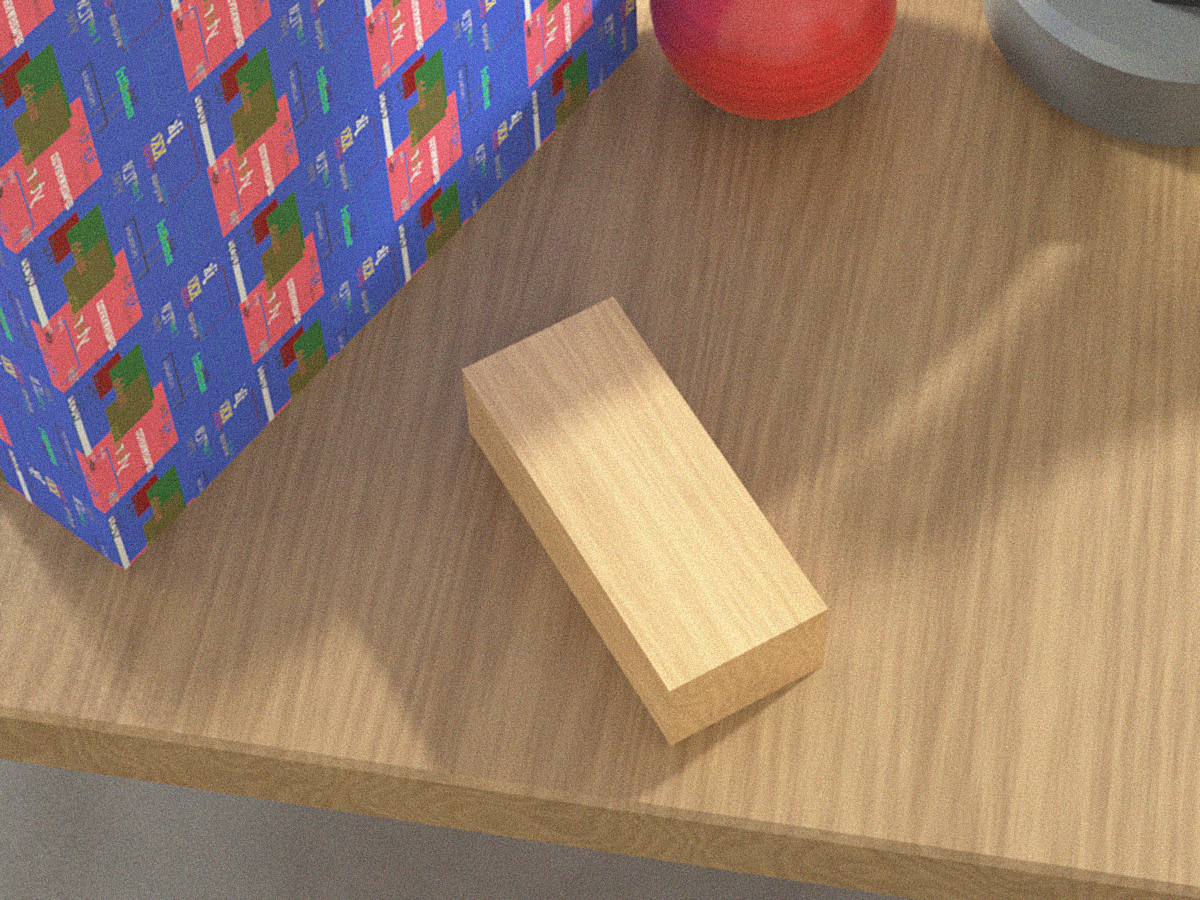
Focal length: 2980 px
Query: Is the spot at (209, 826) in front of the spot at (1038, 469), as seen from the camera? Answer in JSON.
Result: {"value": false}
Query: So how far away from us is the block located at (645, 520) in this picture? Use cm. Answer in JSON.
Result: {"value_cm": 71.8}
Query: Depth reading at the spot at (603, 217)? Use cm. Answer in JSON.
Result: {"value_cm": 80.0}
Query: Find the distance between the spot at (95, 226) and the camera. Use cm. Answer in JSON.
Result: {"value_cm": 64.9}
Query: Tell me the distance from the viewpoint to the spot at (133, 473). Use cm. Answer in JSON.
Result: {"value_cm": 72.4}
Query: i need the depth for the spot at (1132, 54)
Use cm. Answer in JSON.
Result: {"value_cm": 78.0}
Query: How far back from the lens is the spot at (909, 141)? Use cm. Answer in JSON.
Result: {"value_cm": 81.1}
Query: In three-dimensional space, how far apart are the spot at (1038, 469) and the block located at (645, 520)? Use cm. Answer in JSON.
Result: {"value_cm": 10.8}
